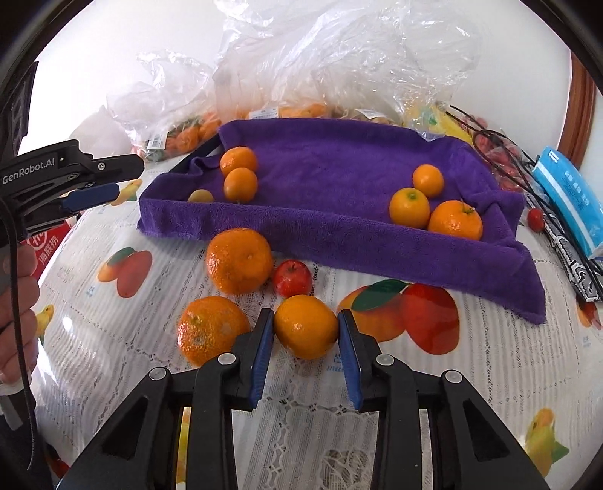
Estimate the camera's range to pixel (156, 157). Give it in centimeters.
32 centimeters.
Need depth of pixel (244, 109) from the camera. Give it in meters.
0.30 meters.
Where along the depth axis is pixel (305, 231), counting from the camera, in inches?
6 inches.
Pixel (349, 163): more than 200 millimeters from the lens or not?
Yes.
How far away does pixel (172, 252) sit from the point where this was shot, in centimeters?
18 centimeters.
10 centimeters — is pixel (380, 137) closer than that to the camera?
No.
